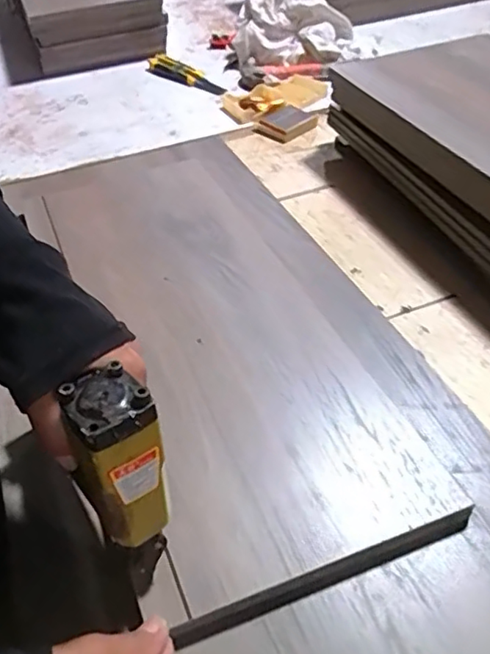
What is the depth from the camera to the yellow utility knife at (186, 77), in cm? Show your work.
Edges: (147, 60), (226, 90)
Actual size parallel to the image plane ~ 14.6 cm
Size in the image = sqrt((226 - 147)**2 + (90 - 60)**2) = 85 px
Focal length ~ 590 px
Depth = focal length * actual size / size in the image = 590 * 14.6 / 85 = 101.3 cm
